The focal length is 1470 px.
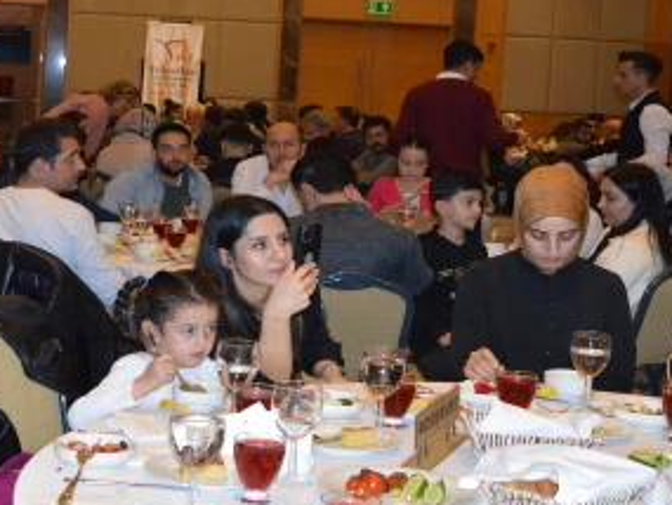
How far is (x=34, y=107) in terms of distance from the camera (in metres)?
15.0

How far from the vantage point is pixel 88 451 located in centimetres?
254

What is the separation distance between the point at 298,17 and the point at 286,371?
12.2 meters

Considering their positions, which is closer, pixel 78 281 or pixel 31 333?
pixel 31 333

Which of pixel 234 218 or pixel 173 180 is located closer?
pixel 234 218

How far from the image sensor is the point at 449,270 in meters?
5.47

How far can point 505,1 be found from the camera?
15681 mm

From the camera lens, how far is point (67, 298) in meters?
4.32

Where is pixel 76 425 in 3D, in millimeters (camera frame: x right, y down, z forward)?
(-524, 350, 2975)

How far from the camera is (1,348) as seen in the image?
3.10 m

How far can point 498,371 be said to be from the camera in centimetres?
326

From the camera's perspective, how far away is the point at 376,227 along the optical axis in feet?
16.6

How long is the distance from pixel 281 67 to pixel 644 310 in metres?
10.7

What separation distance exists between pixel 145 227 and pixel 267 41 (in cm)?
928

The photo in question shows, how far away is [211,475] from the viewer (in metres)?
2.46

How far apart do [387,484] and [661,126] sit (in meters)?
6.70

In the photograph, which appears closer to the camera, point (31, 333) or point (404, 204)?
point (31, 333)

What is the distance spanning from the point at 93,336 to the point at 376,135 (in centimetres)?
665

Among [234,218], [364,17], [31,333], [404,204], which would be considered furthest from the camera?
[364,17]

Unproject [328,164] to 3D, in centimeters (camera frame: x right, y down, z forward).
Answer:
(-3, -33, 545)

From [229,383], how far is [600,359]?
0.81 meters

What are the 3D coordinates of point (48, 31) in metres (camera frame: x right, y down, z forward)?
(-2.96, -2.26, 14.89)

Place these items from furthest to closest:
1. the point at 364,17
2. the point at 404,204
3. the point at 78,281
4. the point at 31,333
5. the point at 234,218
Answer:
the point at 364,17, the point at 404,204, the point at 78,281, the point at 234,218, the point at 31,333
